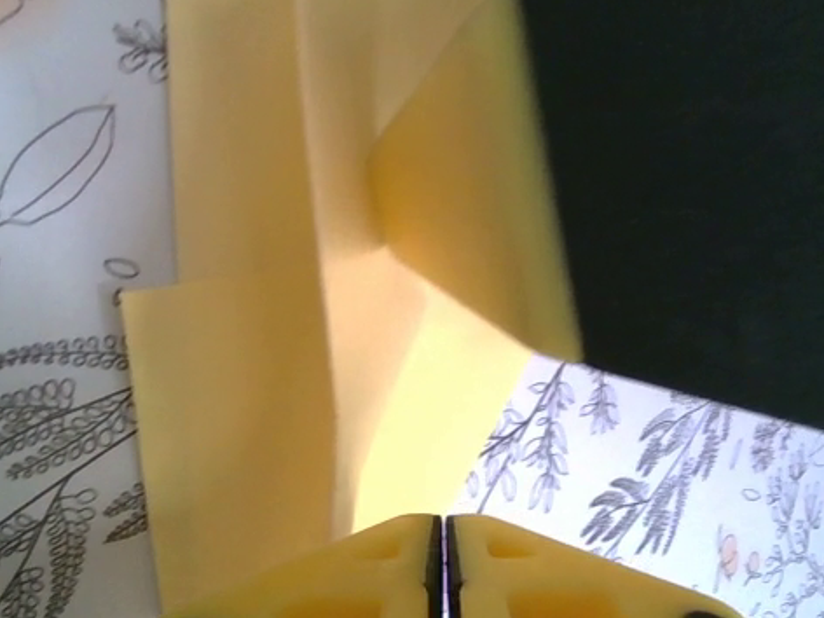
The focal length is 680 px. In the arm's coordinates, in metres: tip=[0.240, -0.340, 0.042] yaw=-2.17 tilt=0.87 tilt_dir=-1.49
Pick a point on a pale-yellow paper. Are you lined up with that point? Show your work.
Pale-yellow paper: pixel (318, 393)
Spot straight below the gripper: (329, 505)
Error right in the image ≈ -0.002 m
Error up in the image ≈ 0.019 m
Image right, in the arm's axes = (cos(yaw), sin(yaw)) = (cos(-2.17), sin(-2.17)) = (-0.564, -0.826)
Image up, in the arm's axes = (-sin(yaw), cos(yaw)) = (0.826, -0.564)
Move = error right * image right + error up * image up = -0.002 * (-0.564, -0.826) + 0.019 * (0.826, -0.564) = (0.017, -0.009) m
New position = tip + move = (0.240, -0.340) + (0.017, -0.009) = (0.257, -0.349) m
Distance to move = sqrt(0.017^2 + (-0.009)^2) = 0.019 m
Lined up (within 0.02 m)? 0.019 < 0.02, so yes
